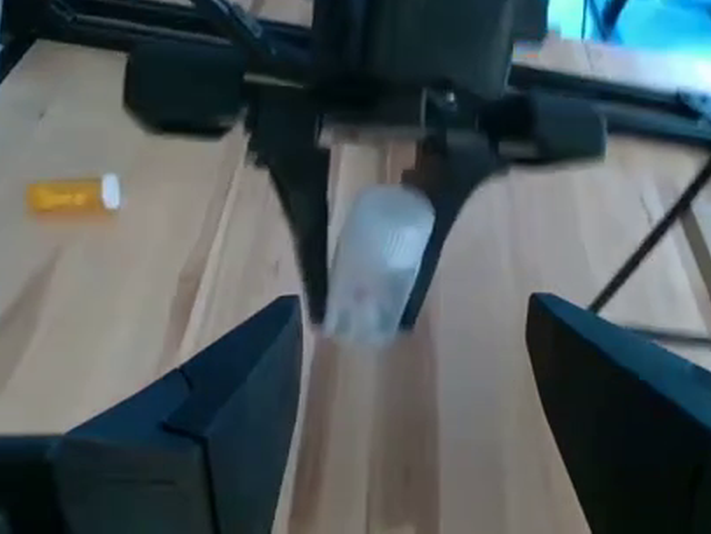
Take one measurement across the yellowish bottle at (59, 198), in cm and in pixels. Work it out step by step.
Physical size ≈ 6.6 cm
Edge pixels: (26, 202), (119, 192)
Size in the image = √((119 - 26)² + (202 - 192)²) = 94 px
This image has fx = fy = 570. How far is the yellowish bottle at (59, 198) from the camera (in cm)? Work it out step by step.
Depth = focal length · physical size / size in the image = 570 · 6.6 / 94 = 40.0 cm
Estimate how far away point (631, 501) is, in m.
0.07
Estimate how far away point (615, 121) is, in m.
0.59
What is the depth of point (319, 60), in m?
0.19
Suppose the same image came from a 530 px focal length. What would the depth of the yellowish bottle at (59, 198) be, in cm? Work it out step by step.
Depth = focal length · physical size / size in the image = 530 · 6.6 / 94 = 37.2 cm
